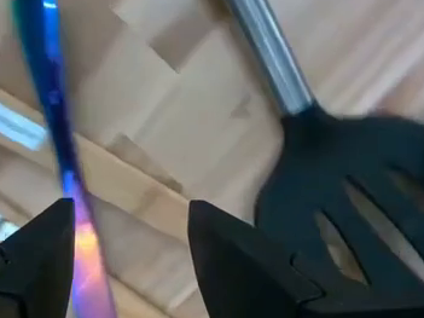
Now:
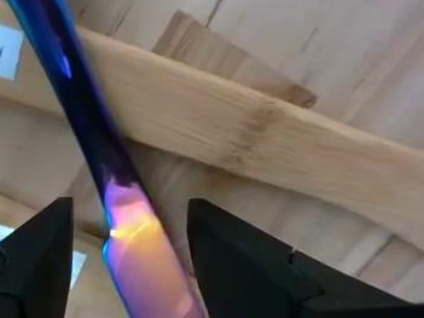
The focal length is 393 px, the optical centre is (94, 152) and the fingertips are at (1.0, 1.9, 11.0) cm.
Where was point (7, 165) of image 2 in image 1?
[21, 193]
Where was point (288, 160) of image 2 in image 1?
[166, 217]
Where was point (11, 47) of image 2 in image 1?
[38, 135]
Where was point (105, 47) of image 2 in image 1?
[84, 143]
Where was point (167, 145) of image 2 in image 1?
[108, 199]
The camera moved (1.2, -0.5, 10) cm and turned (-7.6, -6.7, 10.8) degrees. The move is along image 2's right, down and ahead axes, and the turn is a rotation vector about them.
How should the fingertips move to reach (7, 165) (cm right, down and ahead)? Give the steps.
Match in image 1: (21, 193)
Lens distortion: small
Without the rotation = (21, 193) rotated by (7.6, 6.7, -10.8) degrees = (72, 149)
Shift in x = 72 - 7 = 65 px
Pixels from centre = 72 - 94 = -22 px
Depth = (focal length · move right - pixels from centre · move ahead) / shift = (393 · 1.2 - (-22) · 10) / 65 = (471.6 - (-220)) / 65 = 691.6 / 65 = 10.6 cm
Right of the camera = (x - centre x) · depth / focal length = (7 - 94) · 10.6 / 393 = -2.3 cm
Down from the camera = (y - centre y) · depth / focal length = (165 - 152) · 10.6 / 393 = 0.4 cm
Offset = (right, down, depth) - fingertips = (-2.3, 0.4, 10.6) - (1.0, 1.9, 11.0) = (-3.3, -1.5, -0.4) cm
Would closing now pinch that exact spot? maybe
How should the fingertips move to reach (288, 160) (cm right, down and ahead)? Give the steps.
Match in image 1: (166, 217)
Lens distortion: small
Without the rotation = (166, 217) rotated by (7.6, 6.7, -10.8) degrees = (220, 146)
Shift in x = 220 - 288 = -68 px
Pixels from centre = 220 - 94 = 126 px
Depth = (focal length · move right - pixels from centre · move ahead) / shift = (393 · 1.2 - 126 · 10) / (-68) = (471.6 - 1260) / (-68) = -788.4 / (-68) = 11.6 cm
Right of the camera = (x - centre x) · depth / focal length = (288 - 94) · 11.6 / 393 = 5.7 cm
Down from the camera = (y - centre y) · depth / focal length = (160 - 152) · 11.6 / 393 = 0.2 cm
Offset = (right, down, depth) - fingertips = (5.7, 0.2, 11.6) - (1.0, 1.9, 11.0) = (4.7, -1.7, 0.6) cm
Would closing now pinch that exact spot? maybe
